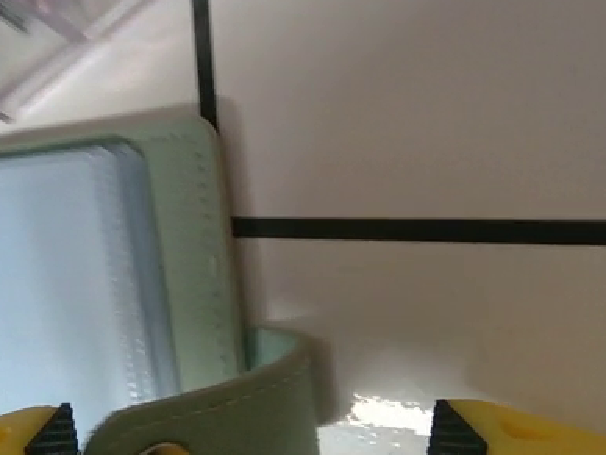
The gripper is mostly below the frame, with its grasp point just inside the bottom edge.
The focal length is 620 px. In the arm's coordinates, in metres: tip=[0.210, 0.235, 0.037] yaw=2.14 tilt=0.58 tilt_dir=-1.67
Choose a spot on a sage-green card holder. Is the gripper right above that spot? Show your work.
Sage-green card holder: at (185, 163)
Going straight down, the gripper lands at: (269, 419)
Error right in the image ~ -0.025 m
Error up in the image ~ 0.040 m
Image right, in the arm's axes = (cos(yaw), sin(yaw)) = (cos(2.14), sin(2.14)) = (-0.539, 0.842)
Image up, in the arm's axes = (-sin(yaw), cos(yaw)) = (-0.842, -0.539)
Move = error right * image right + error up * image up = -0.025 * (-0.539, 0.842) + 0.040 * (-0.842, -0.539) = (-0.020, -0.043) m
New position = tip + move = (0.210, 0.235) + (-0.020, -0.043) = (0.190, 0.192) m
Length of the move = sqrt((-0.020)**2 + (-0.043)**2) = 0.047 m
Lined up (within 0.02 m)? 0.047 >= 0.02, so no
